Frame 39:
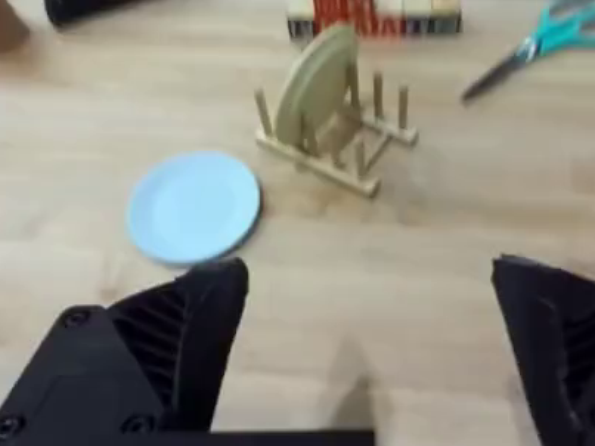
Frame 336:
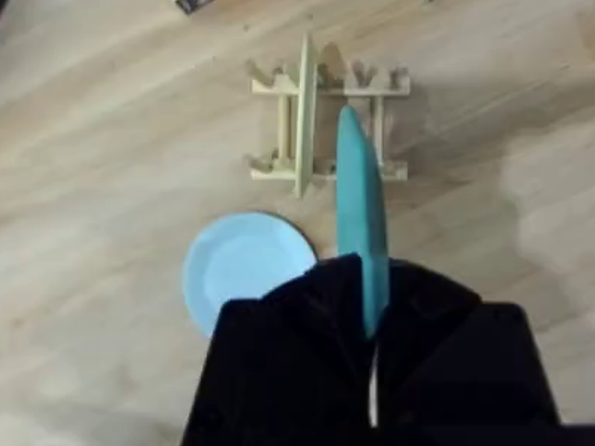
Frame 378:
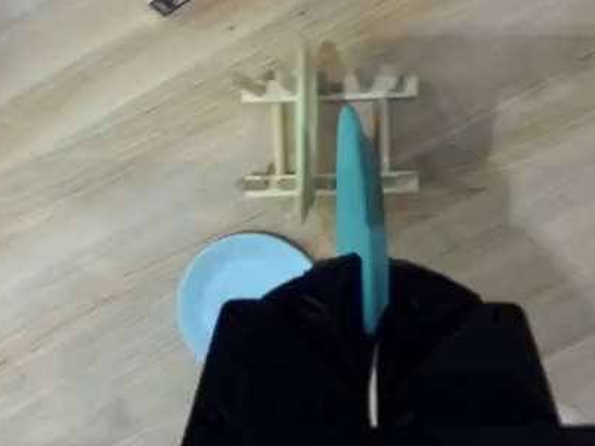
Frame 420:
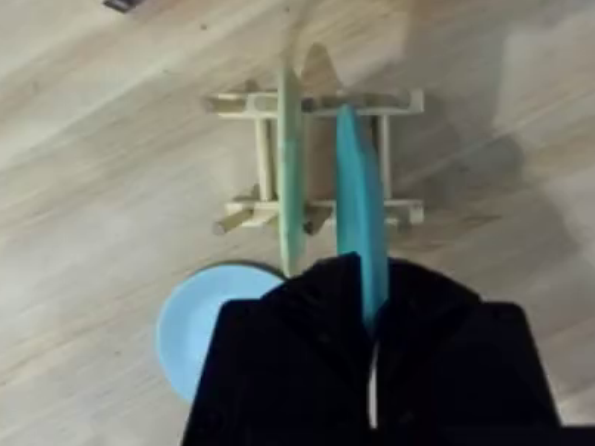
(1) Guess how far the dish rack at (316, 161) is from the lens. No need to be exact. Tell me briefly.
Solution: Around 349mm.
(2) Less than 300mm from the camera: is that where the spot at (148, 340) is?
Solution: no
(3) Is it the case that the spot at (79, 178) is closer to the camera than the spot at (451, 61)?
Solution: no
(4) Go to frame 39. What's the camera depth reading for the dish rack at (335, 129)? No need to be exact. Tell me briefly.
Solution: Roughly 507mm.
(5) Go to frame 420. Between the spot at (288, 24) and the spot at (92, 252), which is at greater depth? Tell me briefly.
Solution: The spot at (92, 252) is further.
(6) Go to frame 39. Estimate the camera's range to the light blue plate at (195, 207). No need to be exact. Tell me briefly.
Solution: Close to 485mm.
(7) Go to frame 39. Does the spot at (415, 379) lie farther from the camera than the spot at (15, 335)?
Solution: no
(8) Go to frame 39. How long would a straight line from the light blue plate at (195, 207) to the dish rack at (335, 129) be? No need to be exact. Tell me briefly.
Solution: Roughly 146mm in a straight line.
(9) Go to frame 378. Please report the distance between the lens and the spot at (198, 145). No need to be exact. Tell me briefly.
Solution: Approximately 422mm.
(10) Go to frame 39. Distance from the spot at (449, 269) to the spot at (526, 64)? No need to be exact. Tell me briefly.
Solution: Approximately 248mm.
